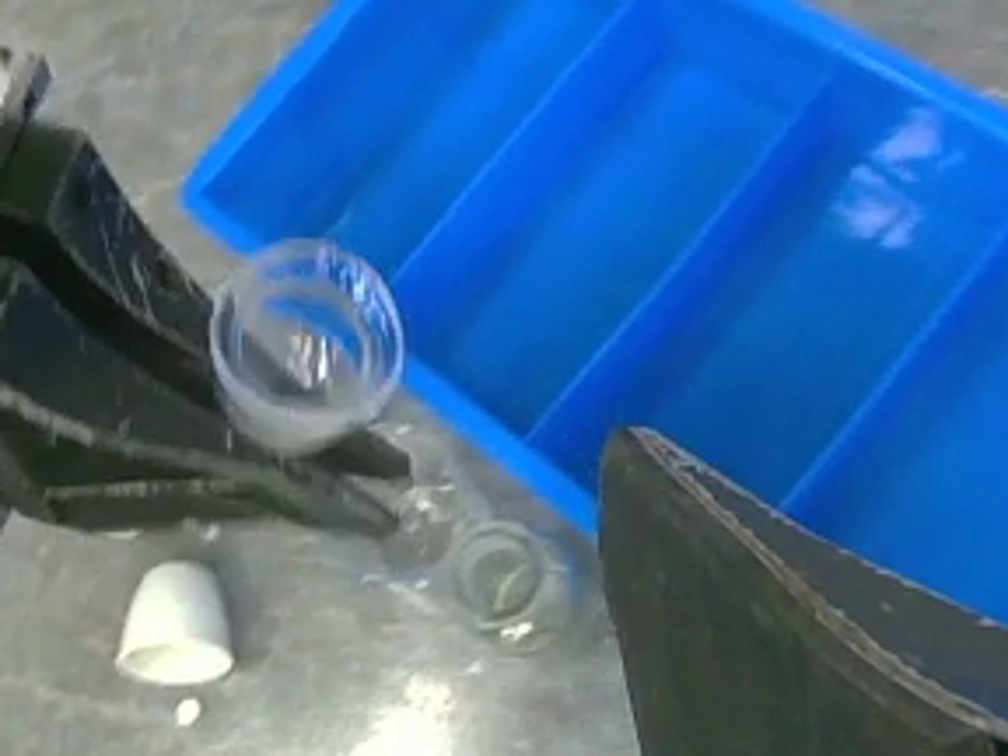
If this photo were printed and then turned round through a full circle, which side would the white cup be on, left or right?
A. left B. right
A. left
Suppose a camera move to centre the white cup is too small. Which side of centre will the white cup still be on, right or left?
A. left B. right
A. left
